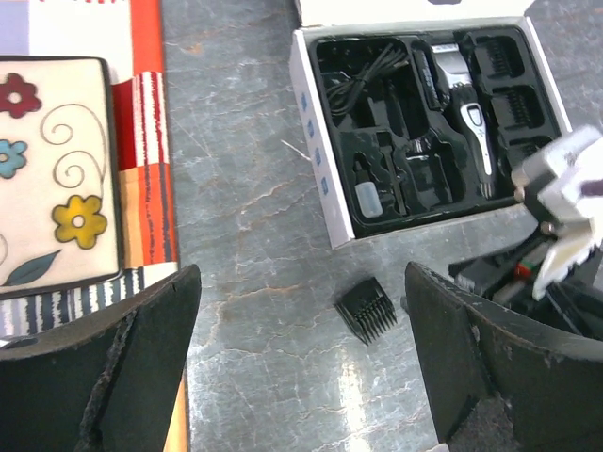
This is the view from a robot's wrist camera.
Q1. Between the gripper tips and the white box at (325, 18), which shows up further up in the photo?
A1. The white box at (325, 18)

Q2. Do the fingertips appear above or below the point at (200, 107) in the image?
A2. Below

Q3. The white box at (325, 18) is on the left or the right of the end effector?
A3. Right

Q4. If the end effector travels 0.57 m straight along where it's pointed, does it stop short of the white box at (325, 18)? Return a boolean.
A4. False

